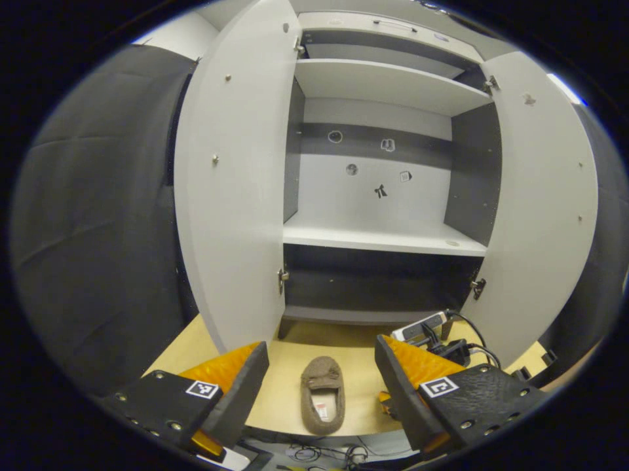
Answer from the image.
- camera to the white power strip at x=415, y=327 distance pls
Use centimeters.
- That's 30.5 centimeters.
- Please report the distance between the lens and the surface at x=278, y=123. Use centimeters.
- Estimated at 31.2 centimeters.
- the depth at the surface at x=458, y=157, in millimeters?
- Around 500 millimeters.
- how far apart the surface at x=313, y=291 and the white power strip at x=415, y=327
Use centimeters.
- ~32.6 centimeters
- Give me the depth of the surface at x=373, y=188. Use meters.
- 0.637 meters or so.
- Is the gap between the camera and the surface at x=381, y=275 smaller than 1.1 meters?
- Yes
